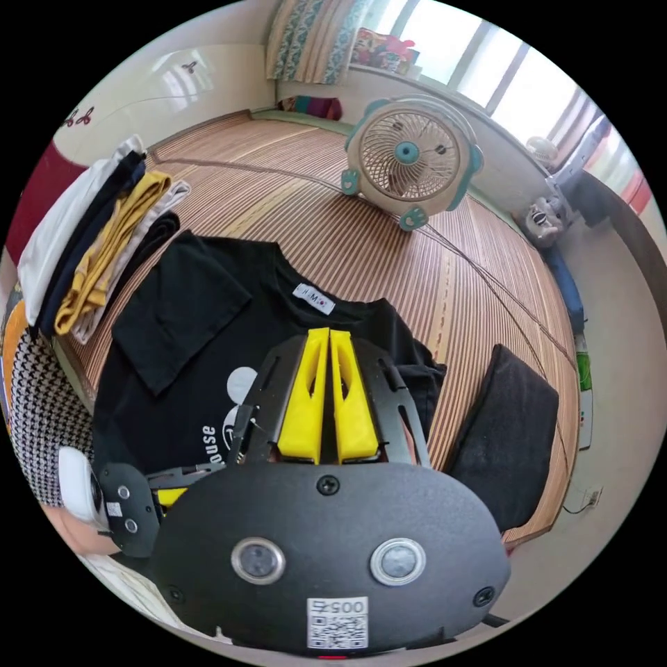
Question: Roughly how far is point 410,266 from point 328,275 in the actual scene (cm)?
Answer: Just about 19.4cm.

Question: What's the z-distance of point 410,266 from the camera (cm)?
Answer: 40.3cm.

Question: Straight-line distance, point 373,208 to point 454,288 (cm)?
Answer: Close to 30.6cm.

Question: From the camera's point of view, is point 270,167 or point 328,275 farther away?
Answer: Point 270,167 lies farther out.

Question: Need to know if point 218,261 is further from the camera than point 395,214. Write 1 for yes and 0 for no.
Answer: 0

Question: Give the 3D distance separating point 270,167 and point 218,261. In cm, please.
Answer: 44.1cm

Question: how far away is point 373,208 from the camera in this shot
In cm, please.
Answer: The depth is 46.5cm.

